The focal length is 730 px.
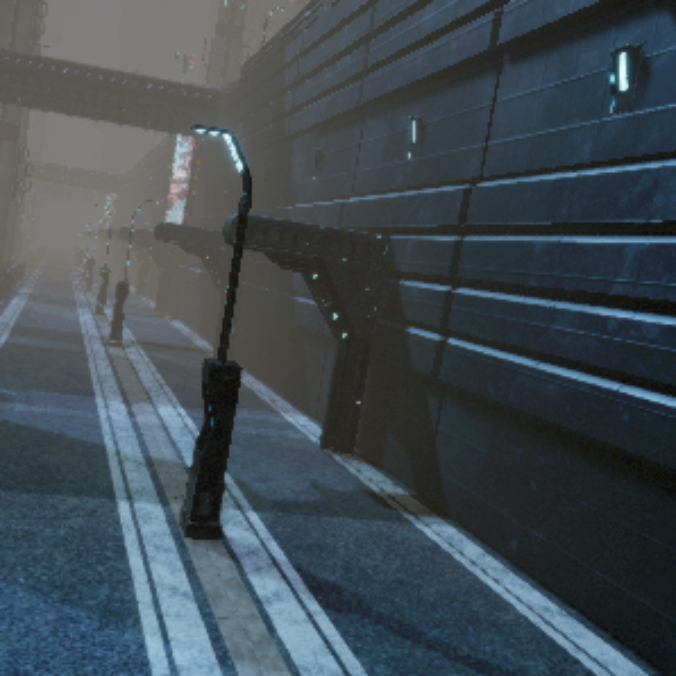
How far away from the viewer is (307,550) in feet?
34.9

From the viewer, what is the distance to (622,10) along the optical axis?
11.0 metres

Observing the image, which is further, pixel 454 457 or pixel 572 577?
pixel 454 457

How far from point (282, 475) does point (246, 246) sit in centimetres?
480

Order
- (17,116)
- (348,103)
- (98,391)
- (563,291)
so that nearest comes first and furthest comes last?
(563,291)
(98,391)
(348,103)
(17,116)

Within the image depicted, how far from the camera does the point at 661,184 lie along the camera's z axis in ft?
32.1

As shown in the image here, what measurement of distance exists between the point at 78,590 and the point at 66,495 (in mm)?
3034

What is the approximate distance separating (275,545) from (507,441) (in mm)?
4136

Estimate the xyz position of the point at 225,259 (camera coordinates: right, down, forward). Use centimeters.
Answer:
(-440, -300, 2728)

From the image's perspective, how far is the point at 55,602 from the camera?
7.55 meters

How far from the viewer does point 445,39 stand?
15187 millimetres

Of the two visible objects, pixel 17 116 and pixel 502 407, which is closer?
pixel 502 407

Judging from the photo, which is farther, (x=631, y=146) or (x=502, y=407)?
(x=502, y=407)

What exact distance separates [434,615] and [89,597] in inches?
167

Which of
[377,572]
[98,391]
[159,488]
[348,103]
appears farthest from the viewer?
[348,103]

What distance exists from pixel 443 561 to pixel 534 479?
5.93ft

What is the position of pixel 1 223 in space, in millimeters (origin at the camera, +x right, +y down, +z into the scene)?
(-20935, -7128, 41755)

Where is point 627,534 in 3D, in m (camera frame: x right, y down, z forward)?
(3.42, 2.40, 9.95)

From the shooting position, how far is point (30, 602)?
24.4 feet

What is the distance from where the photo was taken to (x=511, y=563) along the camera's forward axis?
11.9 m

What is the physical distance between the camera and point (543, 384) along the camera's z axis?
11.3 m

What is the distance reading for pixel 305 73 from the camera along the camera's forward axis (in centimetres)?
2363

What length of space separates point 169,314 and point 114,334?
17802mm
